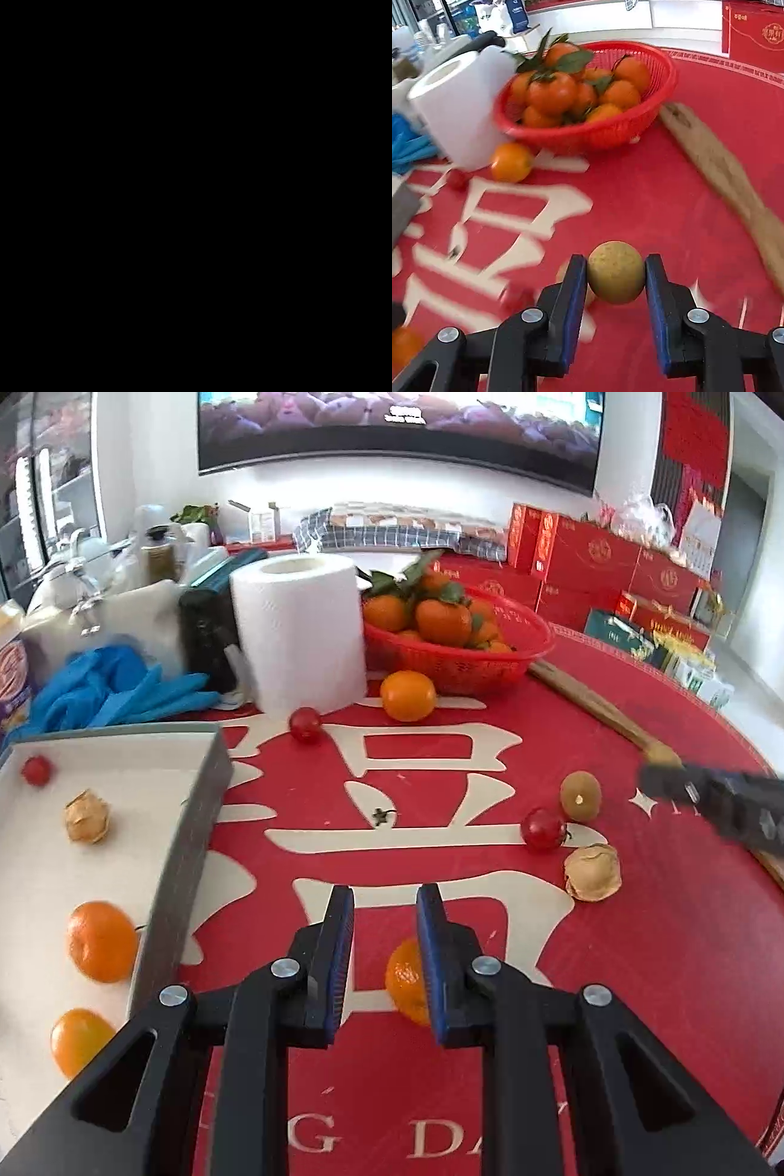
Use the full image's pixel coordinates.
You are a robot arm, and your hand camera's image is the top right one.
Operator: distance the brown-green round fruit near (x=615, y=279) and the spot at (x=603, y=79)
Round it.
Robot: Just about 0.19 meters.
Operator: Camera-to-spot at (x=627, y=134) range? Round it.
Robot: I'd say 0.22 meters.
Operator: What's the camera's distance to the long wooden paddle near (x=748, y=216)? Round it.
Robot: Close to 0.16 meters.
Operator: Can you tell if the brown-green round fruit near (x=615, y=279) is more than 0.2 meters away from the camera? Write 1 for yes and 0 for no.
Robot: 0
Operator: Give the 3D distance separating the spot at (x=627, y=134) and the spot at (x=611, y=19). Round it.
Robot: Looks like 1.50 meters.
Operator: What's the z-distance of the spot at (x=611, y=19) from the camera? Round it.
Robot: It's 1.36 meters away.
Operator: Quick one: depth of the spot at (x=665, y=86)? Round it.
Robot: The depth is 0.20 meters.
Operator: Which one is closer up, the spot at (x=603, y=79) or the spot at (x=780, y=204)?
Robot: Closer: the spot at (x=780, y=204)
